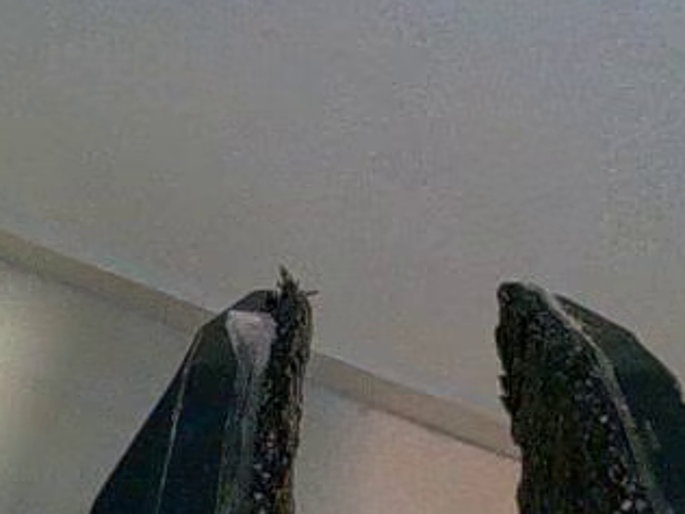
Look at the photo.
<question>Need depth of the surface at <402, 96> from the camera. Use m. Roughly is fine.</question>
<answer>approx. 0.30 metres</answer>
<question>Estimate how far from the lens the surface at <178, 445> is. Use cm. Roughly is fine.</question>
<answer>approx. 8 centimetres</answer>
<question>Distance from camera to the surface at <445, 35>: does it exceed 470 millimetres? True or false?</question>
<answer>false</answer>
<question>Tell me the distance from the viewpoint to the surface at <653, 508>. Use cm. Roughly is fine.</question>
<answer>approx. 7 centimetres</answer>
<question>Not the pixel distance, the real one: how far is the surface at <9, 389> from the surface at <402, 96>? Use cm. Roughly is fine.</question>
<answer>approx. 51 centimetres</answer>
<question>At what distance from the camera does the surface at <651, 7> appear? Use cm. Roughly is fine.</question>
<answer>approx. 23 centimetres</answer>
